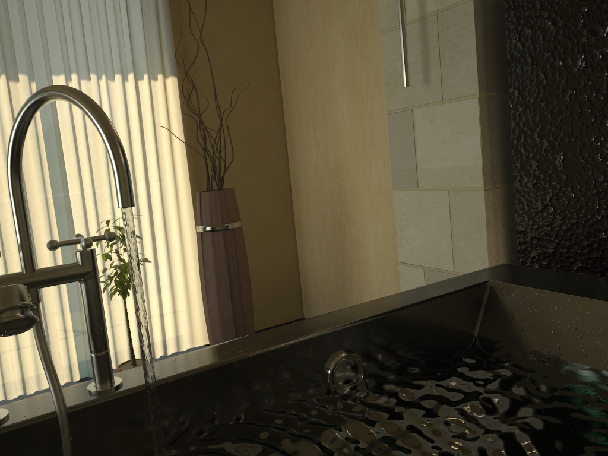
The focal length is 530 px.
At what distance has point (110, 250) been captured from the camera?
2382 millimetres

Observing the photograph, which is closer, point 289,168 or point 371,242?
point 371,242

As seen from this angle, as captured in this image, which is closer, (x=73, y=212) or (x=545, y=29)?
(x=545, y=29)

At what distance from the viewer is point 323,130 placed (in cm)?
310

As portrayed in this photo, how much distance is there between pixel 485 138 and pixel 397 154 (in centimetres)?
42

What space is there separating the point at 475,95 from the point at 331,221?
1.54 m

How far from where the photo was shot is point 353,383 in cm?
104

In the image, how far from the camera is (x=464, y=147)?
181cm

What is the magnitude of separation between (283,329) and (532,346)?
53cm

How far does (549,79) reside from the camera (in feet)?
5.02

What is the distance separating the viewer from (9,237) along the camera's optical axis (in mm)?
2627

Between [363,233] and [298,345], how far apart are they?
77.1 inches

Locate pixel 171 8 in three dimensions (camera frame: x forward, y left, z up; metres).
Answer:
(3.04, 0.77, 1.22)

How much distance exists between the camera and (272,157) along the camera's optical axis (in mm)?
3435

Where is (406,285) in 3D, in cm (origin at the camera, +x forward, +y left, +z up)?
(217, -42, -27)

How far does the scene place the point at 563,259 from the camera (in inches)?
62.1

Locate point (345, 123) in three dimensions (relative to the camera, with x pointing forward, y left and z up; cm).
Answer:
(291, -23, 53)

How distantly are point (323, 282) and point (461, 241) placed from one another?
5.11 ft

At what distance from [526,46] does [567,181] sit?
16.7 inches

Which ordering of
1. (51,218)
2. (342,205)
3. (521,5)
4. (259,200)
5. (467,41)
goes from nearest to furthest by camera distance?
(521,5), (467,41), (51,218), (342,205), (259,200)

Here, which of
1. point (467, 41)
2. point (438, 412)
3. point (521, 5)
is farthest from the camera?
point (467, 41)

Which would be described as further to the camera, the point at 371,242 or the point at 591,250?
the point at 371,242

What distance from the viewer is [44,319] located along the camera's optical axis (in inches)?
108
